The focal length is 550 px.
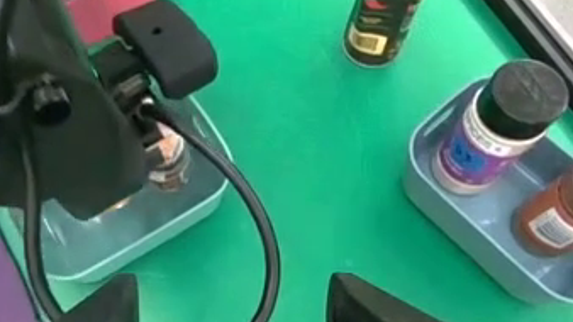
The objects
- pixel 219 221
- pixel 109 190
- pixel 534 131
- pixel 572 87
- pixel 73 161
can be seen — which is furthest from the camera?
pixel 572 87

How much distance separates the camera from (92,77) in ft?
0.597

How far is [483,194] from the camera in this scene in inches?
17.72

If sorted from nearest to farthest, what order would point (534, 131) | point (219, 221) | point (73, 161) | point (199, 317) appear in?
1. point (73, 161)
2. point (534, 131)
3. point (199, 317)
4. point (219, 221)

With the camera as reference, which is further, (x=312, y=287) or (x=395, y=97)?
(x=395, y=97)

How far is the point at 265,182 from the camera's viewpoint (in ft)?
1.457

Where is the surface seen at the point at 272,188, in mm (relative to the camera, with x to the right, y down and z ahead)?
(-13, 23, 442)

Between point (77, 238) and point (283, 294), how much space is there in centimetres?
16.5

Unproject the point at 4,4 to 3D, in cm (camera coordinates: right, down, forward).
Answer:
(-8.2, -4.6, 15.3)

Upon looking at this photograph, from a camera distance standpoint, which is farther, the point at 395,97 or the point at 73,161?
the point at 395,97

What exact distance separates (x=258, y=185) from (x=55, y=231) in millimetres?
165

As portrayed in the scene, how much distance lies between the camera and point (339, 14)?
51.6cm

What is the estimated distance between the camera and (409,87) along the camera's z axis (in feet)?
1.607

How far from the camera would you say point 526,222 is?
42.1 centimetres

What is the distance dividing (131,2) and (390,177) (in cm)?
26.0

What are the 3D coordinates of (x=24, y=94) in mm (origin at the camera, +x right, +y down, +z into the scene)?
(-83, -22, 167)

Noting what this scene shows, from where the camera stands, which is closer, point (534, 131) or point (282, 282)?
point (534, 131)

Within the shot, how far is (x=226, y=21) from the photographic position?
506 millimetres

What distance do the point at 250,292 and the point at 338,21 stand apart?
0.837 feet

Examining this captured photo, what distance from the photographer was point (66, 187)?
0.686ft

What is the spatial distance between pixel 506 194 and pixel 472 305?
0.301ft

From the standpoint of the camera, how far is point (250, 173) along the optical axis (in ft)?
1.465

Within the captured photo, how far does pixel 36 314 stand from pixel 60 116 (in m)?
0.265
